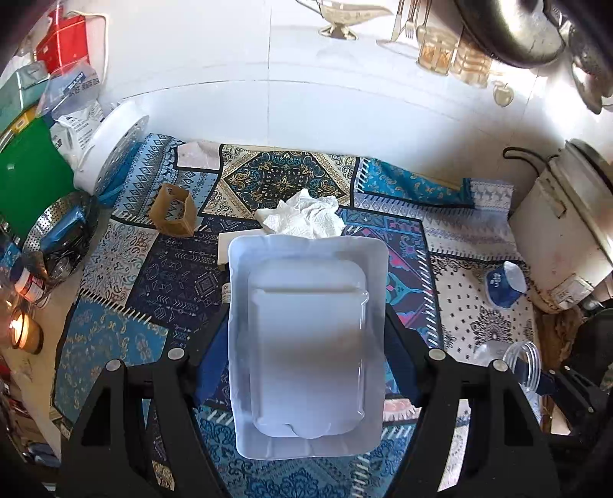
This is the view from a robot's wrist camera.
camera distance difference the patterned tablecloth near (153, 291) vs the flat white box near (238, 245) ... 16.1 centimeters
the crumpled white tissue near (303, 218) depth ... 31.2 centimeters
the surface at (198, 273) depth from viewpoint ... 28.9 centimeters
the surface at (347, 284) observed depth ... 10.2 centimeters
